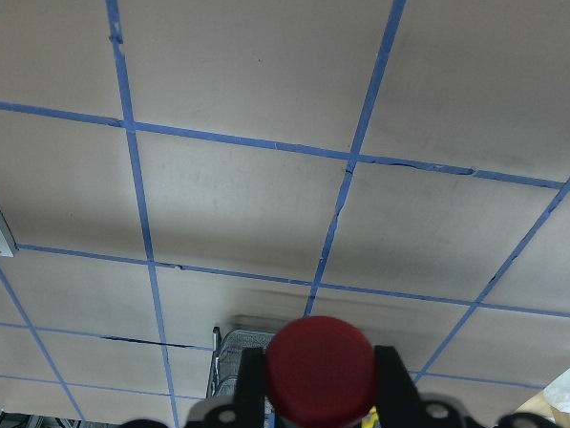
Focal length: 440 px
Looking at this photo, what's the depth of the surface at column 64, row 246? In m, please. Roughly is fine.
0.62 meters.

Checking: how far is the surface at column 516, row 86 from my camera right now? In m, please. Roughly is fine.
0.41 meters.

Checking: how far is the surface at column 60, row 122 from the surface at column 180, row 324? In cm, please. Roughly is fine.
41 centimeters.

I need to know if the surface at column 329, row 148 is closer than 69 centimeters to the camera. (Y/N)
Y.

